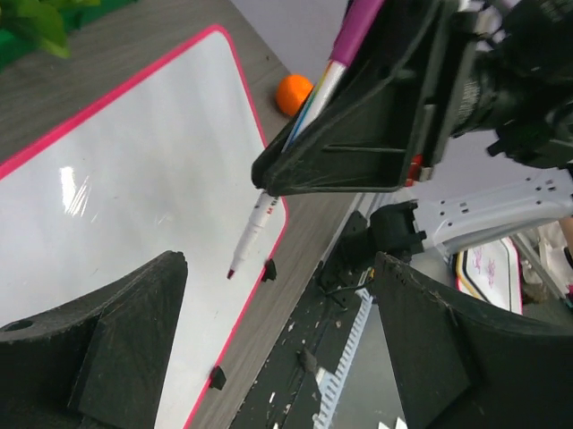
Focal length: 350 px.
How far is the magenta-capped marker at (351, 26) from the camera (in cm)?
18.2
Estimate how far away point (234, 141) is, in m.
0.386
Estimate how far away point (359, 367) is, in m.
0.538
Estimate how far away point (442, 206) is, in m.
0.495
